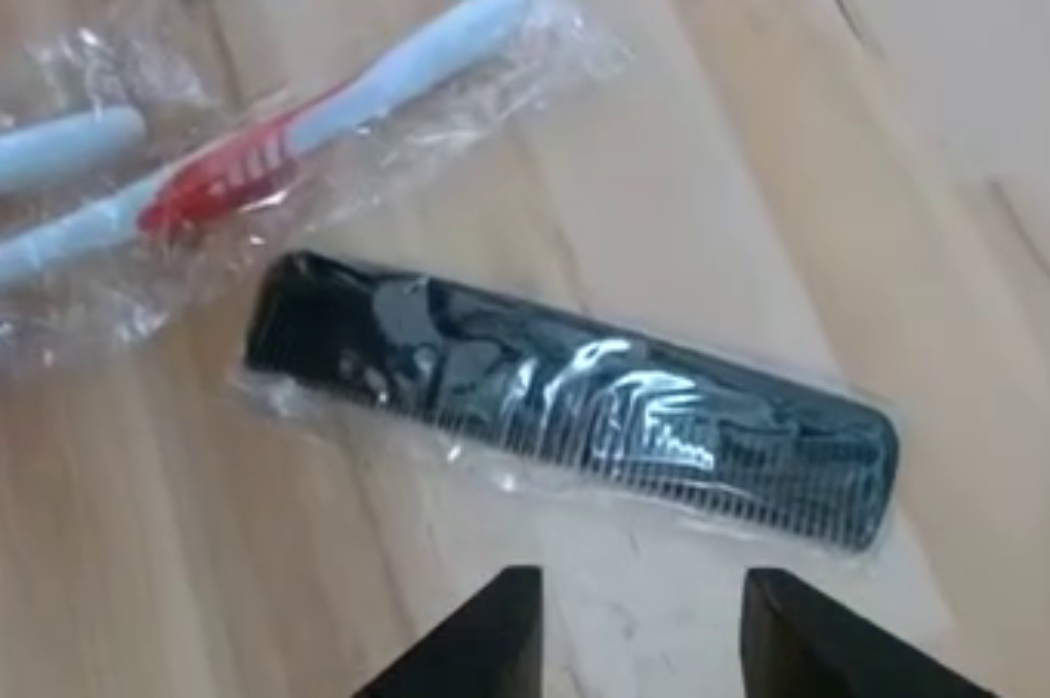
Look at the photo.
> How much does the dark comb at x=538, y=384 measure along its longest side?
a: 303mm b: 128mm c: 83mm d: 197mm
b
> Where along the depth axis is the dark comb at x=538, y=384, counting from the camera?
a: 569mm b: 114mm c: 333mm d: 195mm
d
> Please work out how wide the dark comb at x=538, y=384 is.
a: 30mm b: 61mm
a
